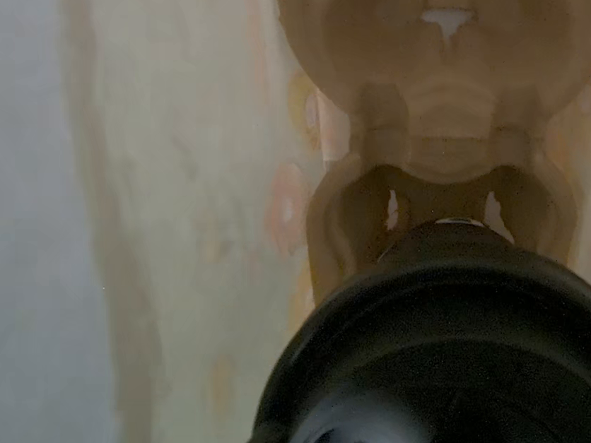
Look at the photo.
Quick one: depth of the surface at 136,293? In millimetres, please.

263 millimetres

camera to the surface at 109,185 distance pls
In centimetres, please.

24.6 centimetres

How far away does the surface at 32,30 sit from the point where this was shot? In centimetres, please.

23.0 centimetres

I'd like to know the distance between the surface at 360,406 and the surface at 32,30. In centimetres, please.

21.1 centimetres

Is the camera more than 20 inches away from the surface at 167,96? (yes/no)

no

